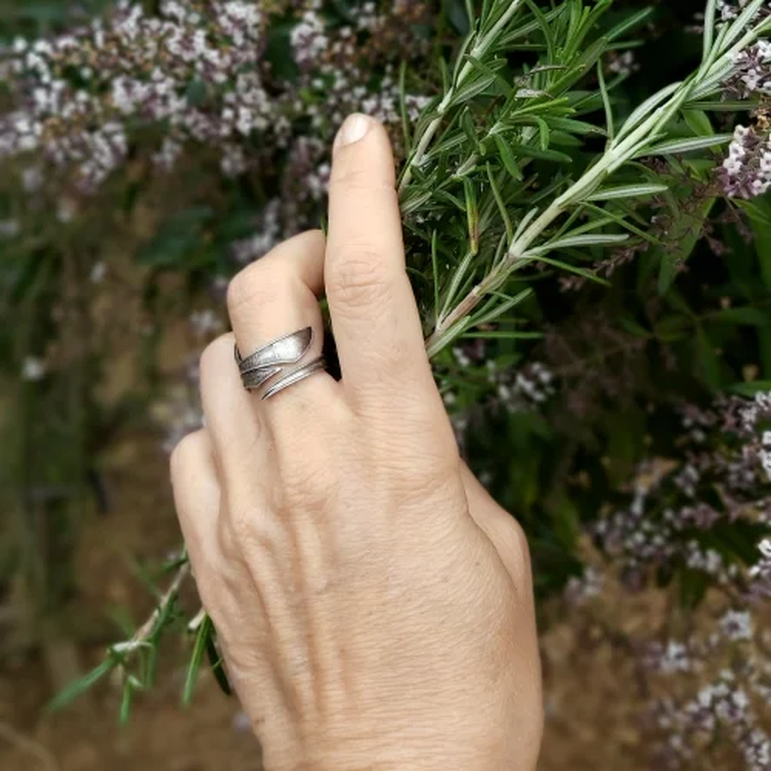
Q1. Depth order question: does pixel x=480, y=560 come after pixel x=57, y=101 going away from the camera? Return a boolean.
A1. False

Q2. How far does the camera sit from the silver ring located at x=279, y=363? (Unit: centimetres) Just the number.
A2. 35.1

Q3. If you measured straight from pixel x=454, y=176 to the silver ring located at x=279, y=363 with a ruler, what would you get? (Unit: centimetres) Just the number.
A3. 6.3

